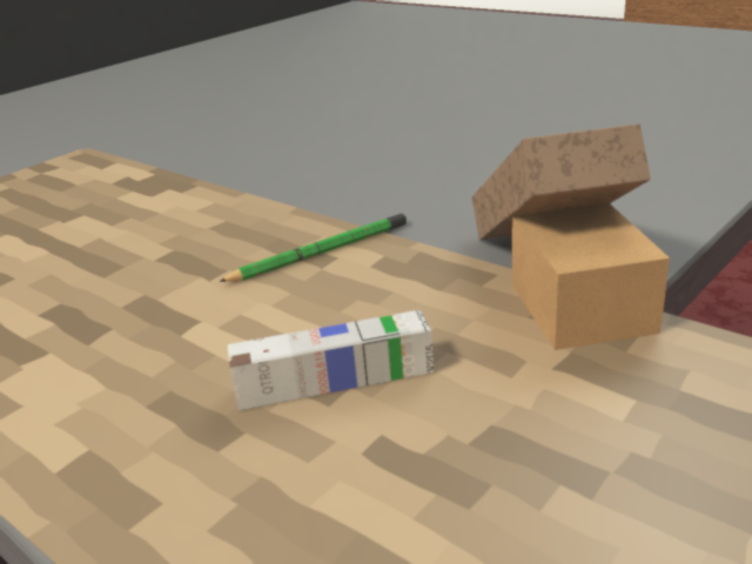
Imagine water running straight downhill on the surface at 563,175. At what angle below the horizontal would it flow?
54°

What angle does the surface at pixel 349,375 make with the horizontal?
90°

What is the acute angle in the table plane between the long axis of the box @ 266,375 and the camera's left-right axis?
12°

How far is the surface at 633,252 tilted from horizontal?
0°

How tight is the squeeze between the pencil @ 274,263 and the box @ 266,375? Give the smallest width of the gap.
9.0 centimetres

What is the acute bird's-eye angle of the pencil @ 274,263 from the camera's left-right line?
32°

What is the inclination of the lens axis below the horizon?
29°

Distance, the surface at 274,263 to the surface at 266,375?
11.5 centimetres

